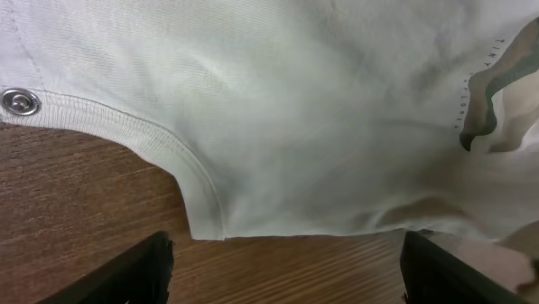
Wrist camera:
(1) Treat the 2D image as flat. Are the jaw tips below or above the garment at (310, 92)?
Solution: below
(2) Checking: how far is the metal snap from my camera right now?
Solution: 9.3 cm
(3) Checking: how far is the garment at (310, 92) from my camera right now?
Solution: 12.6 cm
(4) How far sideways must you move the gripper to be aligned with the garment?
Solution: 0.9 cm right
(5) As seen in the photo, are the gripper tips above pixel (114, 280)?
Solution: yes
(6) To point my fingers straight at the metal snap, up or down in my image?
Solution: up
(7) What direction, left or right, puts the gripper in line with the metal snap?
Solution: left
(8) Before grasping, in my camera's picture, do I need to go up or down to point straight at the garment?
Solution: up
